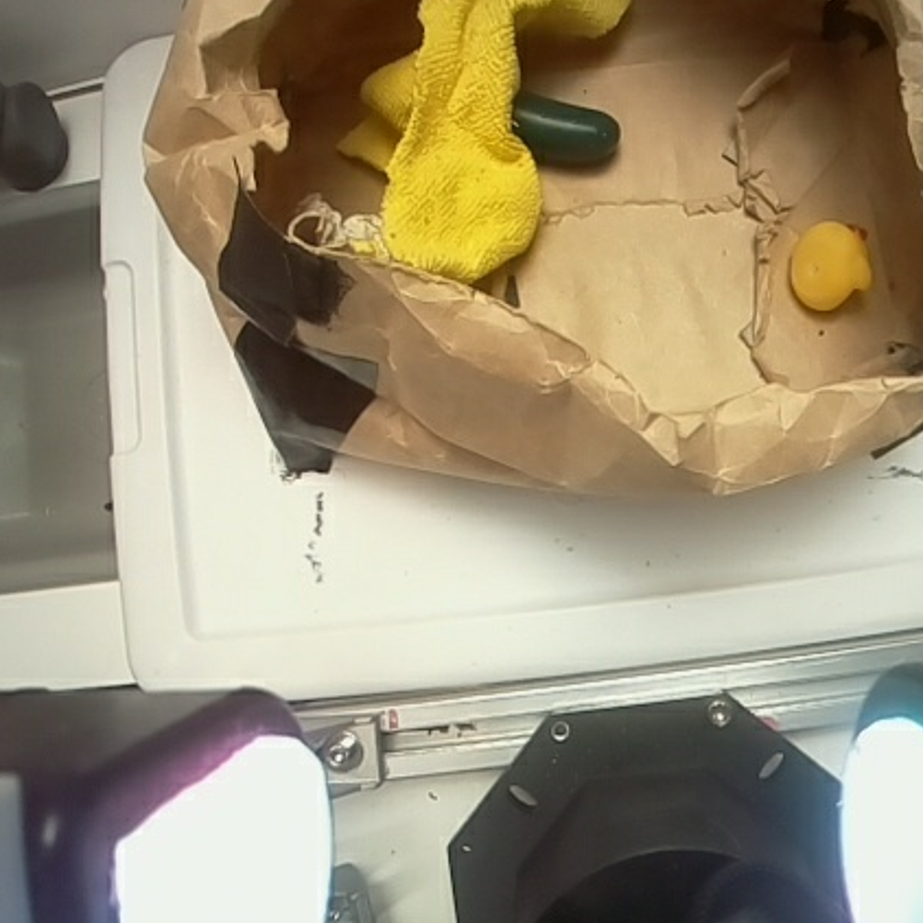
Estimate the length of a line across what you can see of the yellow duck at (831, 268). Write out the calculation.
True size ≈ 3.4 cm
Edges: (831, 222), (831, 311)
Apparent size = 311 - 222 = 89 px
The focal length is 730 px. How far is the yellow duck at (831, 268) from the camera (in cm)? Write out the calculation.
Distance = focal length × true size / apparent size = 730 × 3.4 / 89 = 27.9 cm
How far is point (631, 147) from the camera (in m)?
0.303
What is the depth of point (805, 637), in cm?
28.3
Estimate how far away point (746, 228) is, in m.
0.300
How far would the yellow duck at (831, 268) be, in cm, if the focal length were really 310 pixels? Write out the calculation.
Distance = focal length × true size / apparent size = 310 × 3.4 / 89 = 11.8 cm
